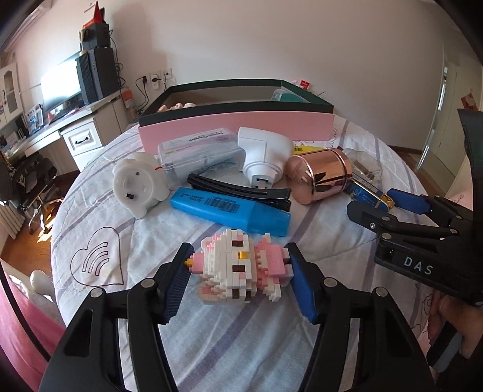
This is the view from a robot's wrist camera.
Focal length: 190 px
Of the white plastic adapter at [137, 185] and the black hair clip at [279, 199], the black hair clip is less tall.
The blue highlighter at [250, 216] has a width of 2.4 centimeters.
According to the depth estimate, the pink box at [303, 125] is 23.7 centimeters from the camera.
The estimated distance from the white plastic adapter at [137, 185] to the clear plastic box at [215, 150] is 8.4 centimeters.
